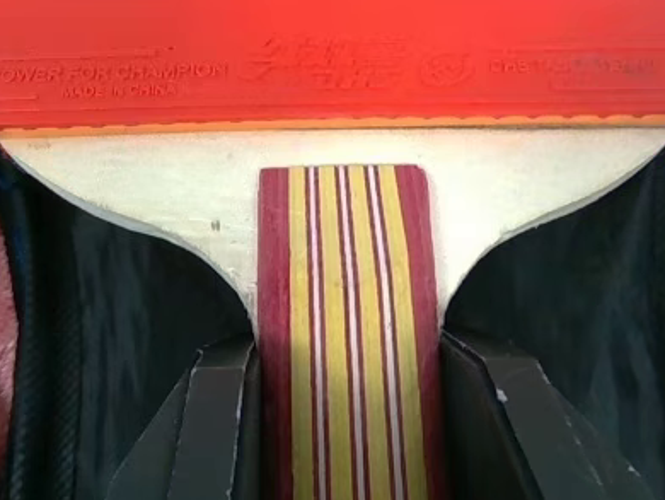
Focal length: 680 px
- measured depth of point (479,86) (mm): 109
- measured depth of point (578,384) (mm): 113
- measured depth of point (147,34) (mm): 105
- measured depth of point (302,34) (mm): 107
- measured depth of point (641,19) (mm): 109
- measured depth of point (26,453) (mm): 100
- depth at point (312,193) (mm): 96
